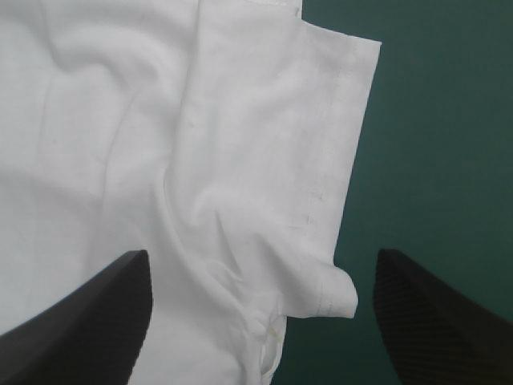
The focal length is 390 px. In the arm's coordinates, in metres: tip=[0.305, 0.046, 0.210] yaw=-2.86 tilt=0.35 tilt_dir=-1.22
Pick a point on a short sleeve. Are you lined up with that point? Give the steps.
Short sleeve: pixel (321, 160)
Where the gripper would land: (262, 222)
Gap right in the image ≈ 0.037 m
Gap up in the image ≈ 0.041 m
Image right, in the arm's axes = (cos(yaw), sin(yaw)) = (cos(-2.86), sin(-2.86)) = (-0.961, -0.278)
Image up, in the arm's axes = (-sin(yaw), cos(yaw)) = (0.278, -0.961)
Move = gap right × image right + gap up × image up = 0.037 × (-0.961, -0.278) + 0.041 × (0.278, -0.961) = (-0.024, -0.050) m
New position = tip + move = (0.305, 0.046) + (-0.024, -0.050) = (0.281, -0.004) m
Distance to move = √((-0.024)² + (-0.050)²) = 0.055 m
Lined up (within 0.02 m)? 0.055 ≥ 0.02, so no
